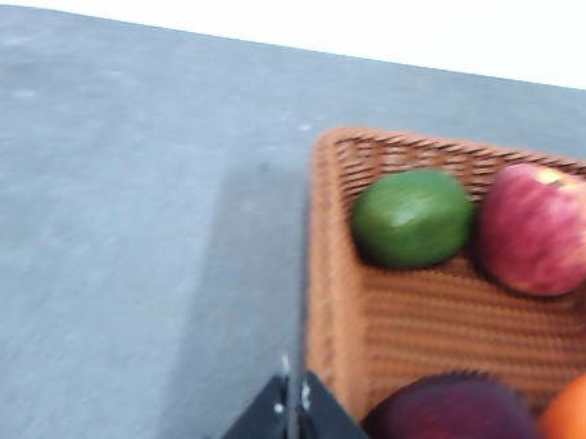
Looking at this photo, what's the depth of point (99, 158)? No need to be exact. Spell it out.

eighteen inches

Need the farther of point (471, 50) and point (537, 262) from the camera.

point (471, 50)

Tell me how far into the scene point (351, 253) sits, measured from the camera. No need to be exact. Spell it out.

fourteen inches

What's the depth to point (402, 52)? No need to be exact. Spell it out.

twenty-eight inches

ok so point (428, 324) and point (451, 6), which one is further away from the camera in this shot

point (451, 6)

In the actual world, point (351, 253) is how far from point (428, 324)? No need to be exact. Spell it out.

two inches

